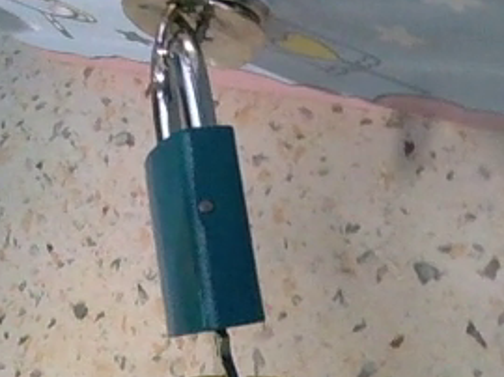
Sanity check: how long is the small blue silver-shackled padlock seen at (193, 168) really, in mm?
41 millimeters.

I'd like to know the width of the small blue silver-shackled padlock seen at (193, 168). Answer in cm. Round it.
1 centimeter.

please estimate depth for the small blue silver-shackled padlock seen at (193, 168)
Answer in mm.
88 millimeters.

